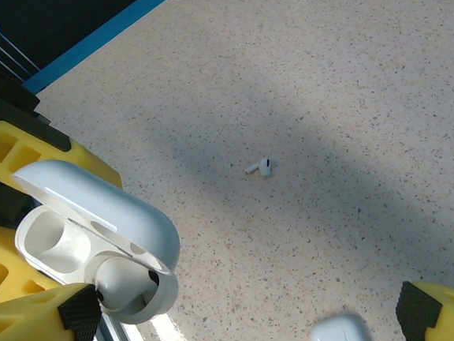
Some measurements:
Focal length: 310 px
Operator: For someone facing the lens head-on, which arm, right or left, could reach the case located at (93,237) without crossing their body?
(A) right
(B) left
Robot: (A) right
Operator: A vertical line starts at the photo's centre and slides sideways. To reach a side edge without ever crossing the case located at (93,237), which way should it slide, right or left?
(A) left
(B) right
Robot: (B) right
